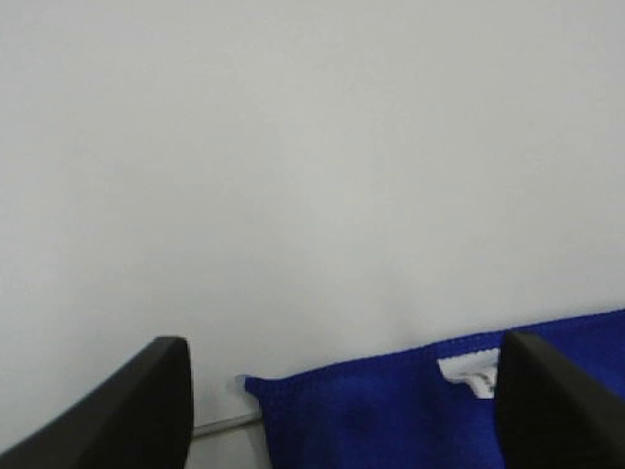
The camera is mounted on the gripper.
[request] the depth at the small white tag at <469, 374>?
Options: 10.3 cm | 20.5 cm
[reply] 20.5 cm
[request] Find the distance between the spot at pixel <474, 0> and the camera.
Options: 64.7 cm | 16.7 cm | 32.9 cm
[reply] 32.9 cm
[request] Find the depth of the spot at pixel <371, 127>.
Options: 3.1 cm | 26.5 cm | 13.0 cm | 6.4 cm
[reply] 26.5 cm
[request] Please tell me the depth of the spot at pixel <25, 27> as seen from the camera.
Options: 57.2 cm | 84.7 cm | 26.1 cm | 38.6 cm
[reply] 26.1 cm
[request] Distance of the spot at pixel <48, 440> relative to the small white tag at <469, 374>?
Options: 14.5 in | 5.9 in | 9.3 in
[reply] 5.9 in
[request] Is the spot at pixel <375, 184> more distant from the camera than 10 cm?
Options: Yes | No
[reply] Yes
